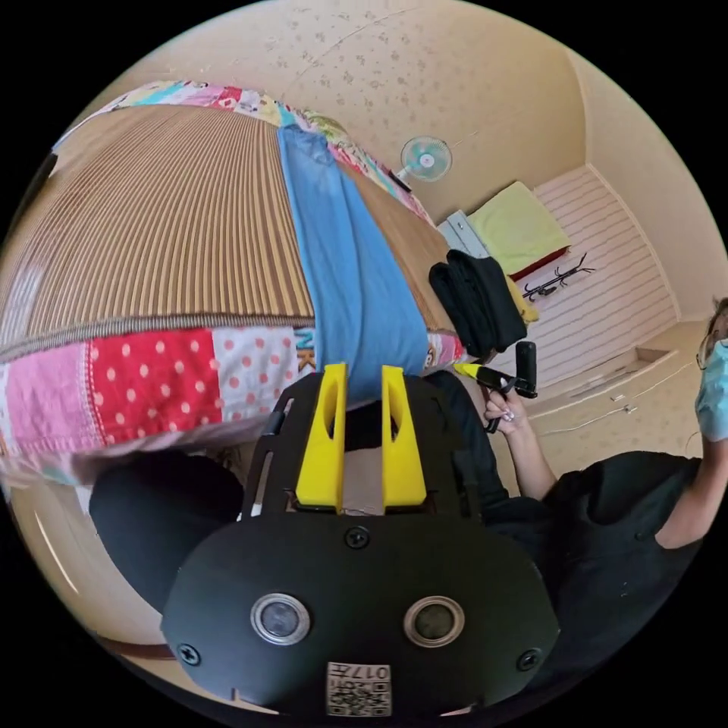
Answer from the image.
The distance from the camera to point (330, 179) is 406 mm.
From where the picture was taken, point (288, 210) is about 263 mm away.
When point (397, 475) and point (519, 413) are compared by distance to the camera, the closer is point (397, 475).
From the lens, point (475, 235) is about 1704 mm away.
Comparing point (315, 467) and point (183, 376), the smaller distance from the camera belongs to point (315, 467).
